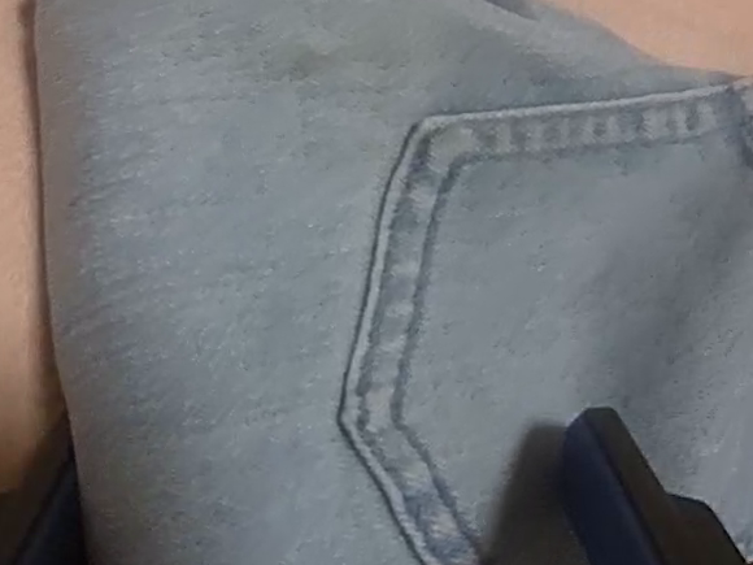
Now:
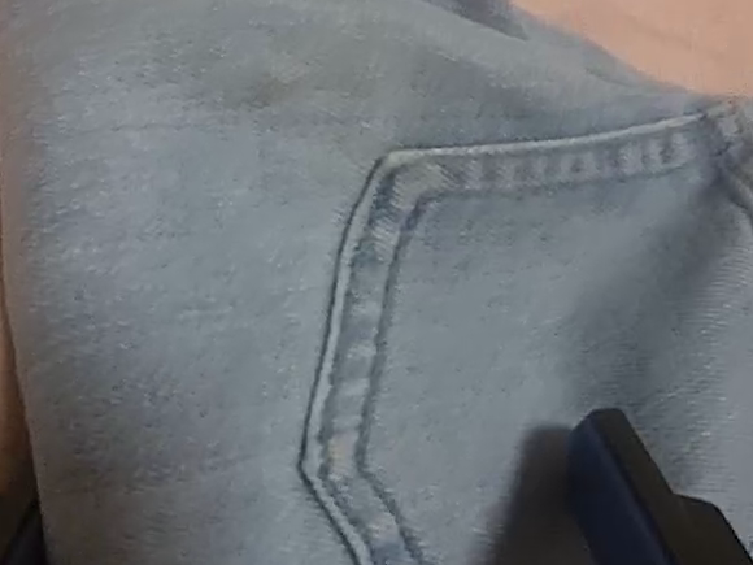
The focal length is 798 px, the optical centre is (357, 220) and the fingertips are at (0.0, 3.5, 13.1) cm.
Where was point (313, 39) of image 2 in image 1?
[348, 14]
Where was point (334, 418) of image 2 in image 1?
[372, 373]
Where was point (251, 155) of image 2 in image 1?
[293, 123]
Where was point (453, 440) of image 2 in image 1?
[486, 396]
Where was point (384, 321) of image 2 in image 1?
[422, 280]
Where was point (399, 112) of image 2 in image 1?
[431, 80]
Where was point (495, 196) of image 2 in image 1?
[525, 158]
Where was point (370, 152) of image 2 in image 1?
[406, 118]
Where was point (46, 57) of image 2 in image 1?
[93, 34]
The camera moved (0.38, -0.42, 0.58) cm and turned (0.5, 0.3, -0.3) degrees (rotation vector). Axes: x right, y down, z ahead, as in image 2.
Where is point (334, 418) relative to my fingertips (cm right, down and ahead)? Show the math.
In image 1: (372, 373)
Lens distortion: small
Corrected for the turn = (372, 373) rotated by (-0.5, -0.3, 0.3) degrees = (367, 380)
Parallax in y = 380 − 418 = -38 px
Pixels from centre = 380 − 220 = 160 px
Depth = (focal length × move down − pixels from centre × move ahead) / parallax = (798 × (-0.42) − 160 × 0.58) / (-38) = (-335.16 − 92.8) / (-38) = -427.96 / (-38) = 11.3 cm
Right of the camera = (x − centre x) × depth / focal length = (334 − 357) × 11.3 / 798 = -0.3 cm
Down from the camera = (y − centre y) × depth / focal length = (418 − 220) × 11.3 / 798 = 2.8 cm
Offset = (right, down, depth) − fingertips = (-0.3, 2.8, 11.3) − (0.0, 3.5, 13.1) = (-0.3, -0.7, -1.8) cm
Between the fingers? maybe
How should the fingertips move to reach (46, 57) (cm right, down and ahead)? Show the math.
In image 1: (93, 34)
Lens distortion: too large to triangulate
Depth by eye ≈ 11.3 cm
Right of the camera ≈ -4.7 cm
Down from the camera ≈ -2.5 cm
Offset = (right, down, depth) − fingertips = (-4.7, -2.5, 11.3) − (0.0, 3.5, 13.1) = (-4.7, -6.0, -1.8) cm
Between the fingers? no
